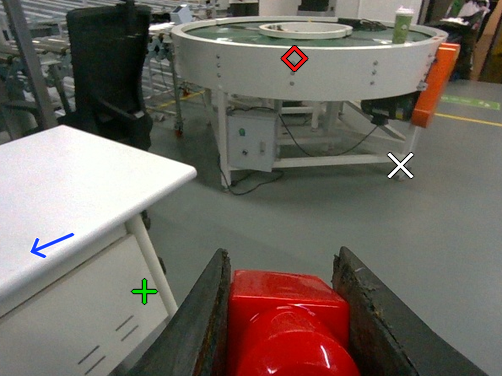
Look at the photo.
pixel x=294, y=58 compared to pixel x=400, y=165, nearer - pixel x=294, y=58
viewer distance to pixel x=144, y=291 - 82.3 cm
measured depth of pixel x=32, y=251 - 49.4 cm
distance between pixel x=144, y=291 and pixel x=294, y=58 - 120.0 cm
